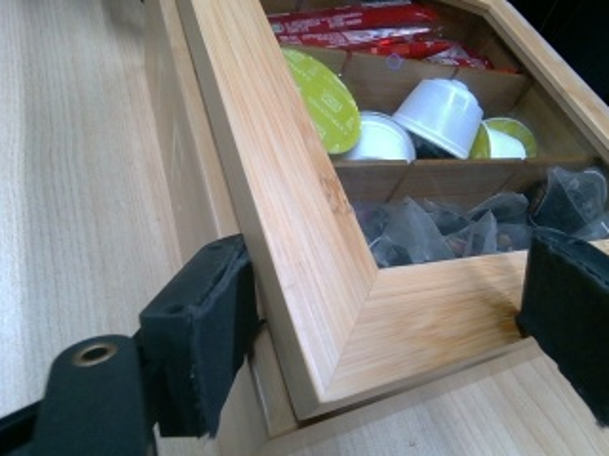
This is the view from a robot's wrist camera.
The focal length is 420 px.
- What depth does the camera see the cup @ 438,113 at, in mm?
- Roughly 207 mm.
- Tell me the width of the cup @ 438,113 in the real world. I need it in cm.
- 4.0 cm wide.
